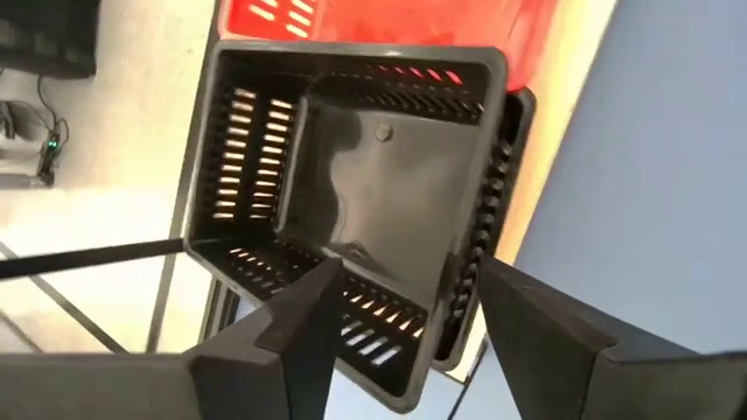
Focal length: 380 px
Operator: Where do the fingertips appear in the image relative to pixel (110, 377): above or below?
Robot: above
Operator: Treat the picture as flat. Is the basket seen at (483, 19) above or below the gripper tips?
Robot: above
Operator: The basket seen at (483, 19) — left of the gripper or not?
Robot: nope
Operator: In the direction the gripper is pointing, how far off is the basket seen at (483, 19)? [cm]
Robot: 13.2 cm
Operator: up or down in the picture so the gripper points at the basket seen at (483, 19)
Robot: up
